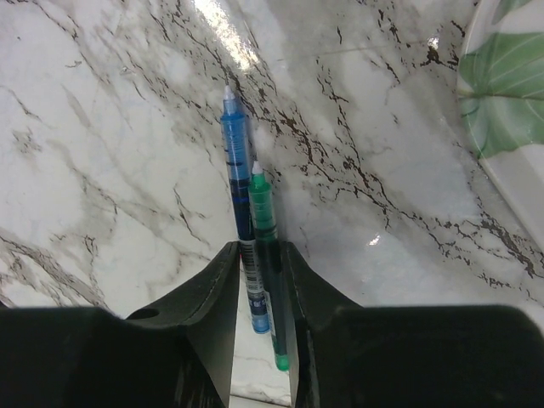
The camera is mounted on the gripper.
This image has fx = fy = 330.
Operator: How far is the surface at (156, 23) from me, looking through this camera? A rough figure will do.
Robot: 12 cm
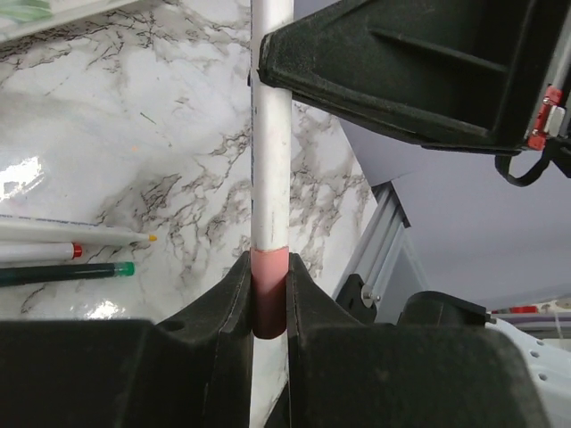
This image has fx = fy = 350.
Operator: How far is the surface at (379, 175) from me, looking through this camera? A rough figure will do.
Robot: 59 cm
